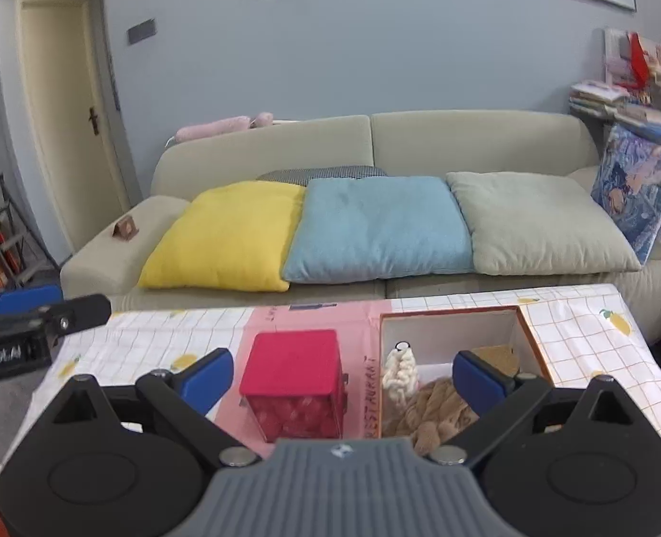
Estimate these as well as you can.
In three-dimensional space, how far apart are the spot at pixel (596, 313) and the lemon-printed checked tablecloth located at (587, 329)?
6.2 centimetres
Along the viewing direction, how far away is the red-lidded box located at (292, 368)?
44.1 centimetres
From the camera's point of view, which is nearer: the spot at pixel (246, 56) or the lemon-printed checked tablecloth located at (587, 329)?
the lemon-printed checked tablecloth located at (587, 329)
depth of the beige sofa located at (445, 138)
125.1 centimetres
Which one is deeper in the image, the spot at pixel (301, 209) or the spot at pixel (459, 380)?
the spot at pixel (301, 209)
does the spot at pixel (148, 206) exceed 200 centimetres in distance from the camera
no
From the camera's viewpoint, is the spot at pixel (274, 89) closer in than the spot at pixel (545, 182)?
no
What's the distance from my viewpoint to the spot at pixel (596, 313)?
57.1 centimetres
